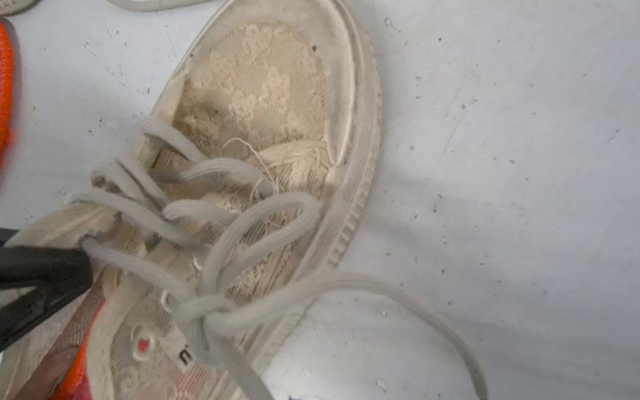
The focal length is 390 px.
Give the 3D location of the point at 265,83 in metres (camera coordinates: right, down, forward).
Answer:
(-0.024, -0.046, 0.164)

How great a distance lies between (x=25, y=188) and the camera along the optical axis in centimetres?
20.8

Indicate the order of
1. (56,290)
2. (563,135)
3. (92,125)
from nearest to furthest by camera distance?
(56,290) < (563,135) < (92,125)

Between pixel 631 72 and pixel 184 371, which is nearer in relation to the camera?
pixel 184 371

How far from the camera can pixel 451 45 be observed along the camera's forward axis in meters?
0.199

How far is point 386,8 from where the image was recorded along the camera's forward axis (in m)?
0.207

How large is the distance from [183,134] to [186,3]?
9.9cm

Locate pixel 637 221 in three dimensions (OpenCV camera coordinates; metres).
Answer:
(0.128, 0.009, 0.174)

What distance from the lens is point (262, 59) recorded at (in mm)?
165

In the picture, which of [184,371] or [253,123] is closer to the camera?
[184,371]

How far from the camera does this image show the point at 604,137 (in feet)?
0.599

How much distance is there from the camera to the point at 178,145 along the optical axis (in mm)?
148

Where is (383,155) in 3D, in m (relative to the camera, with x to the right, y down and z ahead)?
(0.028, -0.020, 0.189)

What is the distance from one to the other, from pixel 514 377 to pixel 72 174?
23.5cm

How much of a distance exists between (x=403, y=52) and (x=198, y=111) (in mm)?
105

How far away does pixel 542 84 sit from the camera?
0.624 ft

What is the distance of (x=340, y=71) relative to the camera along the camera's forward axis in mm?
153

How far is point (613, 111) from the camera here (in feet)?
0.606

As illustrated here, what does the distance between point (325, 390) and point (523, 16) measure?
0.187 m

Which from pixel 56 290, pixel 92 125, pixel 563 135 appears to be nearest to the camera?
pixel 56 290

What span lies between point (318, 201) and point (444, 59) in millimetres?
102

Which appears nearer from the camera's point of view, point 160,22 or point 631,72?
point 631,72

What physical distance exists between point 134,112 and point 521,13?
0.204 metres
